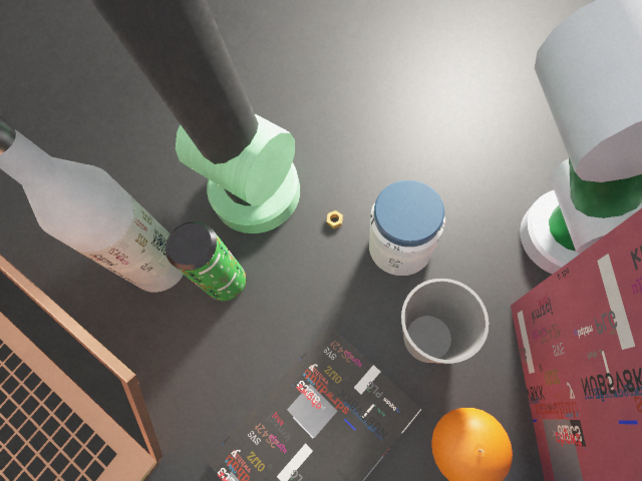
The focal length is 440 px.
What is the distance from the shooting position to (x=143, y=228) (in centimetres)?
46.6

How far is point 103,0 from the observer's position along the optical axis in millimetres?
277

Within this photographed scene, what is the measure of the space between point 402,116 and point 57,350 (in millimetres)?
517

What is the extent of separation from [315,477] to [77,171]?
0.378 meters

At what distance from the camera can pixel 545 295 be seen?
43.2cm

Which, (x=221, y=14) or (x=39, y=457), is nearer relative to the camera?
(x=39, y=457)

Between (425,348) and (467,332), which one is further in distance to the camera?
(425,348)

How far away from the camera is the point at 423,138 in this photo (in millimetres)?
624

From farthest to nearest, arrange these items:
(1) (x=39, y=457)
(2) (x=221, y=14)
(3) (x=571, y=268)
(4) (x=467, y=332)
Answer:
(2) (x=221, y=14), (1) (x=39, y=457), (4) (x=467, y=332), (3) (x=571, y=268)

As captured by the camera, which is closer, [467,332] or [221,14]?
[467,332]

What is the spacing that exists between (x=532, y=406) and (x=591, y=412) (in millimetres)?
129

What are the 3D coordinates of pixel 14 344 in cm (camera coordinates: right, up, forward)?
(-37.8, -12.8, 54.8)

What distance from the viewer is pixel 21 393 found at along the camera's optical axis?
524mm

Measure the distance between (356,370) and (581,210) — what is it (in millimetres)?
285

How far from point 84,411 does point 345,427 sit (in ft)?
0.985

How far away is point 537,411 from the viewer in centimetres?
46.8

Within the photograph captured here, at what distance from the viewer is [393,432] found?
47.5 centimetres

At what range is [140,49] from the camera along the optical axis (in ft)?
1.036

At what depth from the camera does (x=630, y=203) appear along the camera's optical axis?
1.293ft

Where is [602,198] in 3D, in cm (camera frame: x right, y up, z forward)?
(24.2, 3.6, 38.3)

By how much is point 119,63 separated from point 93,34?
0.088 meters

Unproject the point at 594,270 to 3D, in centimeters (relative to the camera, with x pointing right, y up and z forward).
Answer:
(21.0, -2.3, 34.2)

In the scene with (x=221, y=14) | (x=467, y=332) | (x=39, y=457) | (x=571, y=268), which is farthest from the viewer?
(x=221, y=14)
